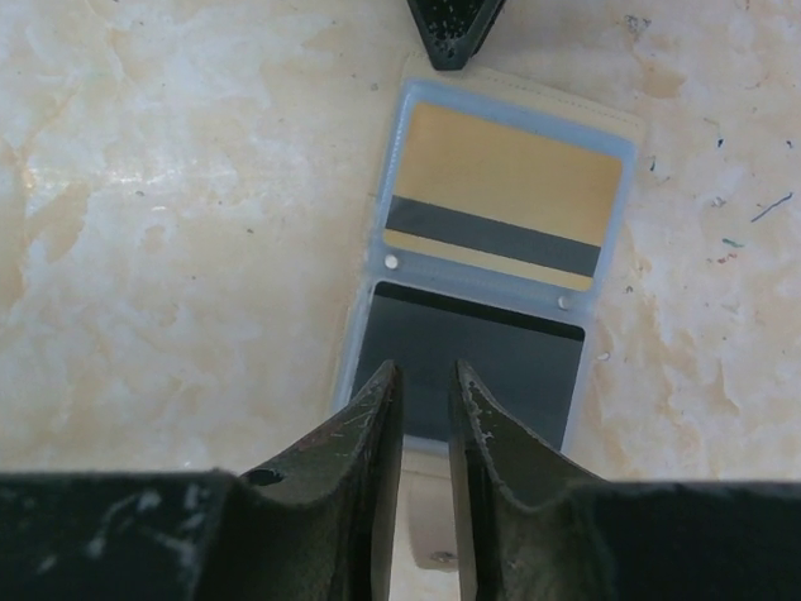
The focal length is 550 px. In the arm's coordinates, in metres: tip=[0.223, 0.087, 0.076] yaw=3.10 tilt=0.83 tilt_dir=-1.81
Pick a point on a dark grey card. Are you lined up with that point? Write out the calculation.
Dark grey card: pixel (542, 361)
Going straight down, the gripper lands at: (394, 346)
Gap right in the picture ≈ 0.059 m
Gap up in the picture ≈ -0.007 m
Picture right, in the arm's axes = (cos(yaw), sin(yaw)) = (cos(3.10), sin(3.10)) = (-0.999, 0.042)
Picture up, in the arm's axes = (-sin(yaw), cos(yaw)) = (-0.042, -0.999)
Move = gap right × picture right + gap up × picture up = 0.059 × (-0.999, 0.042) + (-0.007) × (-0.042, -0.999) = (-0.059, 0.009) m
New position = tip + move = (0.223, 0.087) + (-0.059, 0.009) = (0.164, 0.096) m
Length of the move = √((-0.059)² + 0.009²) = 0.060 m
Lined up (within 0.02 m)? 0.060 ≥ 0.02, so no
